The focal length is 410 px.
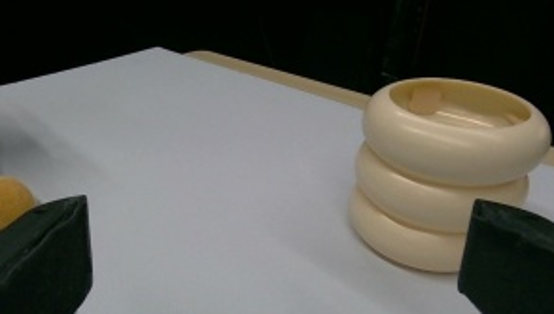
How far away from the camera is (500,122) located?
277mm

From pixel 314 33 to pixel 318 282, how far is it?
137.7cm

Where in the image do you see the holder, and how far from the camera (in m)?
[443,176], 0.230 m

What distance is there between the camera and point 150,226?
293 millimetres

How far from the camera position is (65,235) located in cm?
7.3

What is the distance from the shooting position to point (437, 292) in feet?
0.821

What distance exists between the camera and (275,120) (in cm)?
46.3

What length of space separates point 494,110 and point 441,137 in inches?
3.11

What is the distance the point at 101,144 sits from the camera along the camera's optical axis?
40.0 cm

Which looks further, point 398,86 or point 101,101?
point 101,101

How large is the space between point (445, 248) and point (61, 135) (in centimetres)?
37.5

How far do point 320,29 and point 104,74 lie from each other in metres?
1.058

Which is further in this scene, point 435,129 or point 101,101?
point 101,101

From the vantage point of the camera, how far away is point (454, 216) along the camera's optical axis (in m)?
0.237

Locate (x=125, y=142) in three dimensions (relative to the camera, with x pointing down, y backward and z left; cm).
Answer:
(-1.5, -40.4, 15.3)

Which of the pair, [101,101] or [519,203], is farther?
[101,101]

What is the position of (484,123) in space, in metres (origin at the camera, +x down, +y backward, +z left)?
(-0.021, -0.286, -0.135)

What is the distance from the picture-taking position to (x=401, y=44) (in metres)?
1.793
